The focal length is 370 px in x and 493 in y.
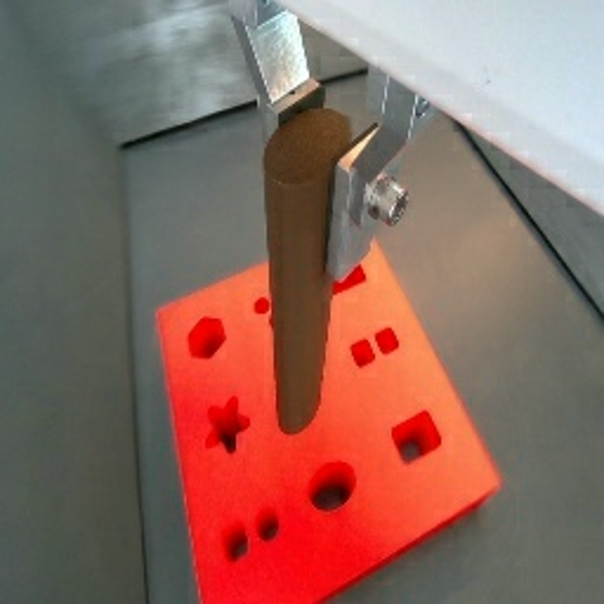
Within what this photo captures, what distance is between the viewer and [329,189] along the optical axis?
11.3cm

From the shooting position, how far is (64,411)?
0.317 m

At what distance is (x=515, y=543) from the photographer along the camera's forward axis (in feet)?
1.004

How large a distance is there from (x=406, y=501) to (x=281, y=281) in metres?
0.205

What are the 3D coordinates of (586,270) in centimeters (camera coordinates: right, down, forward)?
(32.9, -2.9, 41.2)

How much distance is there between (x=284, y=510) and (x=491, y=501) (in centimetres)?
18.6

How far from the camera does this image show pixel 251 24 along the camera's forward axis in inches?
4.19

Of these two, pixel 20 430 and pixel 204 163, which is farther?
pixel 204 163

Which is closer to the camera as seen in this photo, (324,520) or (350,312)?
(324,520)

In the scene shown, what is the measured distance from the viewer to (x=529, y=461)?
33.5cm

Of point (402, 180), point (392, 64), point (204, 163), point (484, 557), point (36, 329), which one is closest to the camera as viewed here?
point (392, 64)

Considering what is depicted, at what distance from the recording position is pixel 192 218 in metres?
0.495

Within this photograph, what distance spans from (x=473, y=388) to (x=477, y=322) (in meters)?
0.063

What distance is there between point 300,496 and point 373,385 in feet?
0.310

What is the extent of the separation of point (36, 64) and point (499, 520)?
682 millimetres

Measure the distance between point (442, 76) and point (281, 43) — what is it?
0.063 m

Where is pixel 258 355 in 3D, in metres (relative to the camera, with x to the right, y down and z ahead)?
(-0.034, 0.035, 0.339)

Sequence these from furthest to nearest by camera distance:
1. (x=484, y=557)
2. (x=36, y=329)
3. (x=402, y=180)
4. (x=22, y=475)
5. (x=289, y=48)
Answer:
(x=402, y=180), (x=36, y=329), (x=484, y=557), (x=22, y=475), (x=289, y=48)

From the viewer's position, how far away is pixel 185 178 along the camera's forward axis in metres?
0.532

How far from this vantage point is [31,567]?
0.253m

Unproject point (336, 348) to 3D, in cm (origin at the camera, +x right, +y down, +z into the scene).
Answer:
(3.8, 3.0, 33.9)

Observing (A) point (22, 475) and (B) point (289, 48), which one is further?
(A) point (22, 475)

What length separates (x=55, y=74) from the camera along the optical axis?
527 mm
